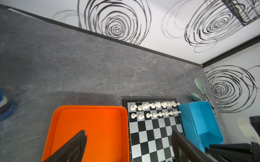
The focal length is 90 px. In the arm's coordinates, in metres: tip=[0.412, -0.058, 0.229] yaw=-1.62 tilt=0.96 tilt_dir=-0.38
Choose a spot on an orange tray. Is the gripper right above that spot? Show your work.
Orange tray: at (98, 119)
Spot straight below the gripper: (97, 129)
Offset right in the picture ≈ 0.000 m
Offset up in the picture ≈ 0.027 m
Picture right, in the arm's axes = (cos(yaw), sin(yaw)) = (cos(-1.62), sin(-1.62)) = (-0.049, -0.999)
Picture up, in the arm's axes = (-sin(yaw), cos(yaw)) = (0.999, -0.049)
Move = offset right × picture right + offset up × picture up = 0.000 × (-0.049, -0.999) + 0.027 × (0.999, -0.049) = (0.027, -0.001) m
New position = tip + move = (0.412, -0.058) + (0.027, -0.001) = (0.439, -0.059) m
Distance to move = √(0.027² + (-0.001)²) = 0.027 m
Lined up (within 0.02 m)? 0.027 ≥ 0.02, so no
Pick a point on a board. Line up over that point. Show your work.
Board: at (153, 134)
Spot straight below the gripper: (97, 129)
Offset right in the picture ≈ 0.196 m
Offset up in the picture ≈ -0.020 m
Picture right, in the arm's axes = (cos(yaw), sin(yaw)) = (cos(-1.62), sin(-1.62)) = (-0.049, -0.999)
Picture up, in the arm's axes = (-sin(yaw), cos(yaw)) = (0.999, -0.049)
Move = offset right × picture right + offset up × picture up = 0.196 × (-0.049, -0.999) + (-0.020) × (0.999, -0.049) = (-0.030, -0.195) m
New position = tip + move = (0.412, -0.058) + (-0.030, -0.195) = (0.382, -0.253) m
Distance to move = √((-0.030)² + (-0.195)²) = 0.197 m
Lined up to begin with (within 0.02 m)? 0.197 ≥ 0.02, so no
